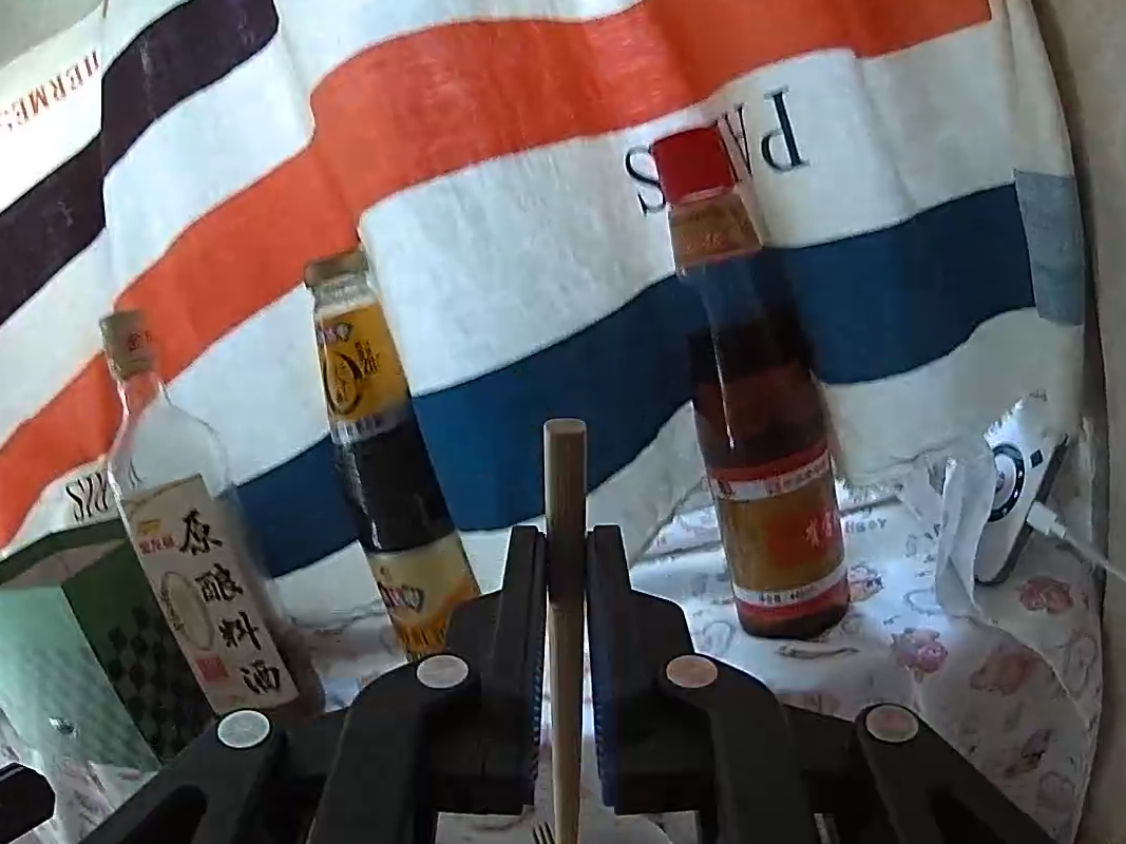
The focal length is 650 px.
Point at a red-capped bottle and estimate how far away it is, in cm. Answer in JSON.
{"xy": [760, 415], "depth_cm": 29.2}
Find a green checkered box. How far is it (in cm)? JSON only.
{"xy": [68, 634], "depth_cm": 26.3}
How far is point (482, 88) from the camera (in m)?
0.25
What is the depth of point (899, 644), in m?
0.26
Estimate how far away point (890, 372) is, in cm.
25.9
